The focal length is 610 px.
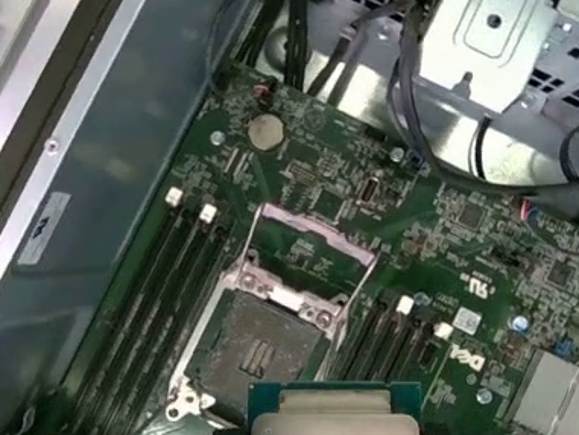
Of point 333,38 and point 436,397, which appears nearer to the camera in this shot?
point 436,397

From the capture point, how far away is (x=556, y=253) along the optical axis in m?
0.331

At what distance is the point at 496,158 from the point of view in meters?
0.349

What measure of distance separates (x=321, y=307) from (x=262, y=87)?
12.2 centimetres

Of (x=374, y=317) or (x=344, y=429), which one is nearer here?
(x=344, y=429)

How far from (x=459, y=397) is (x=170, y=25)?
24.0 cm

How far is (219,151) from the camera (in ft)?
1.114

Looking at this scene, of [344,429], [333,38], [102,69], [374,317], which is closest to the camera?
[344,429]

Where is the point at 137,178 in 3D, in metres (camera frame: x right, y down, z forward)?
(-0.075, -0.019, 0.301)

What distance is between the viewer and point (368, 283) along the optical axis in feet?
1.090

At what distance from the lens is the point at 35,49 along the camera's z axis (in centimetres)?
36.5

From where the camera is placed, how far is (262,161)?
0.338 metres

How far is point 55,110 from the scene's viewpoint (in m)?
0.190

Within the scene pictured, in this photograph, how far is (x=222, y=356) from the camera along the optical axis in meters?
0.329

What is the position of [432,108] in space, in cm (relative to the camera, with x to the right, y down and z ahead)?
(8.4, -6.4, 35.4)

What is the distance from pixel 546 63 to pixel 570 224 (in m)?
0.091

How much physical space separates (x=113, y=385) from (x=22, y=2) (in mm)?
235

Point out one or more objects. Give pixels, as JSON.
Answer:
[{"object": "cpu cover", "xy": [318, 233]}]
